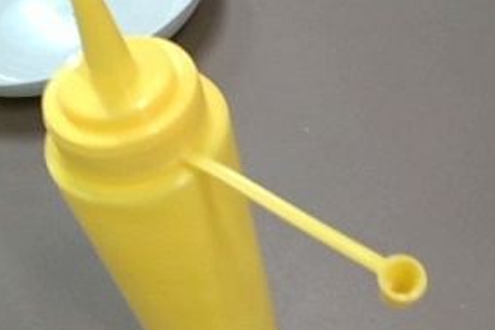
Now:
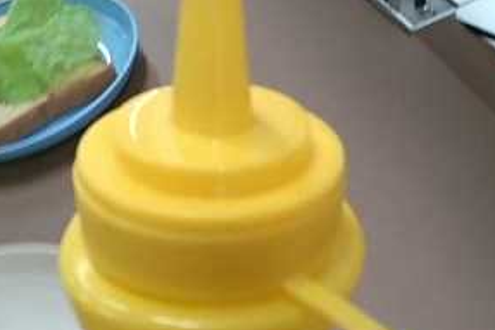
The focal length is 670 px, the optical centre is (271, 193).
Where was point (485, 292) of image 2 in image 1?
out of view
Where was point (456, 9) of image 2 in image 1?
out of view
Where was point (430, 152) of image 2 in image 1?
out of view
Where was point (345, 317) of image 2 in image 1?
moved
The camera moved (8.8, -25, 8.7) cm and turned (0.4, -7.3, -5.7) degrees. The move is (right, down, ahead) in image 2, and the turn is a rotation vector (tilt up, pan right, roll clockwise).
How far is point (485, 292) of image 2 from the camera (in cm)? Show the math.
Same point in image 1: out of view, so can't triangulate
Estimated depth ≈ 36.1 cm
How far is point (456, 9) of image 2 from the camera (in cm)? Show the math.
Same point in image 1: out of view, so can't triangulate
Estimated depth ≈ 50.6 cm
